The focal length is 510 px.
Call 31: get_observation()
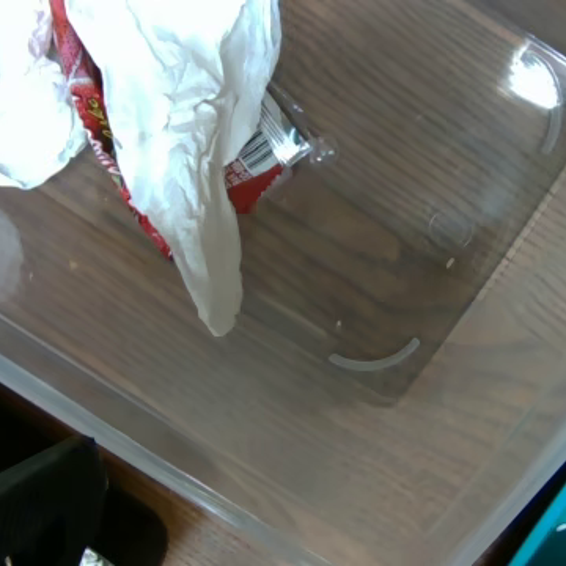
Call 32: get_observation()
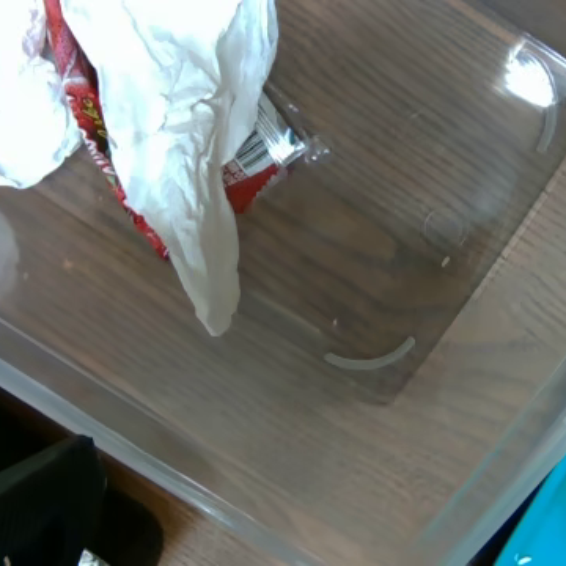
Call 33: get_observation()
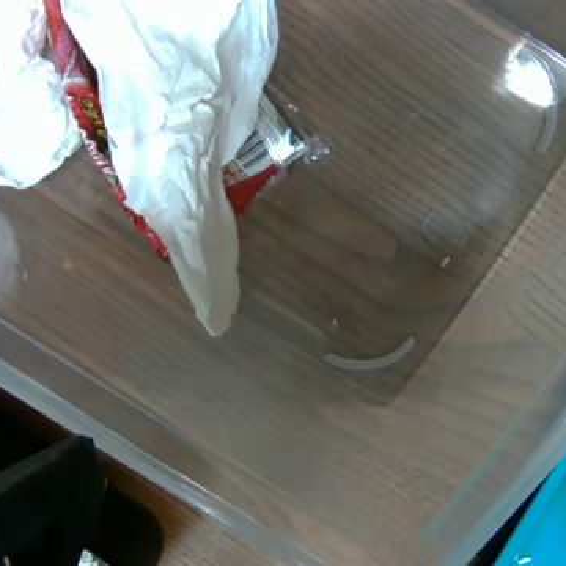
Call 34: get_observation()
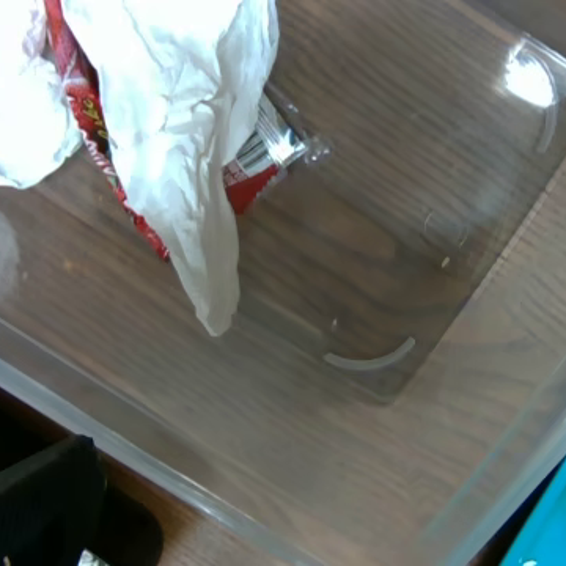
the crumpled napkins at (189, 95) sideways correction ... 5.1 cm to the left
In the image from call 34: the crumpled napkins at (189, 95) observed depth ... 16.8 cm
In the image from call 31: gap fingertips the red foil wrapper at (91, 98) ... 15.9 cm
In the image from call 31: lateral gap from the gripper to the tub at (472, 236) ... 5.2 cm to the right
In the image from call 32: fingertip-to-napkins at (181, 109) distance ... 12.5 cm
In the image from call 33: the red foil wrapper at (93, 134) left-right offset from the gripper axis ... 8.6 cm to the left
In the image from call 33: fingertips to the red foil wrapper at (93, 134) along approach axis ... 10.8 cm
